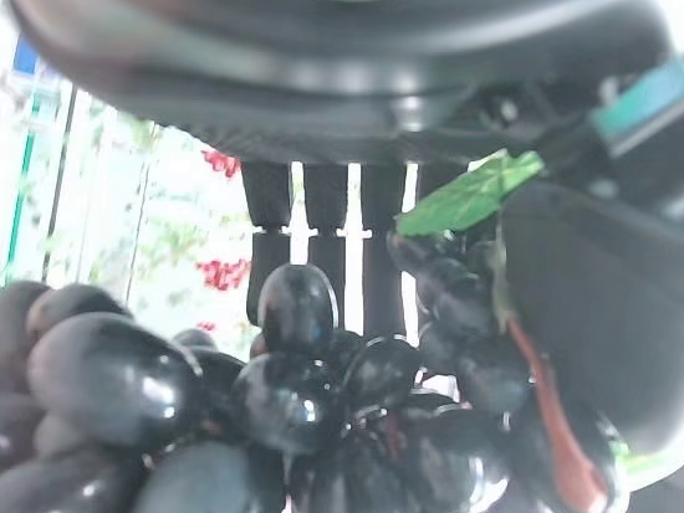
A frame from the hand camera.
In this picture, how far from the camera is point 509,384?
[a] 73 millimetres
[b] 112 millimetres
[a] 73 millimetres
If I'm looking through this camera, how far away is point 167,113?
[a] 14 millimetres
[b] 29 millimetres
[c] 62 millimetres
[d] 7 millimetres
[c] 62 millimetres
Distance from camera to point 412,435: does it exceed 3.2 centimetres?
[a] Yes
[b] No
[a] Yes
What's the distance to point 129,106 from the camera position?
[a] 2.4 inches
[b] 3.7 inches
[a] 2.4 inches
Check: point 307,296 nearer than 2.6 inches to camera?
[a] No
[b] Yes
[a] No
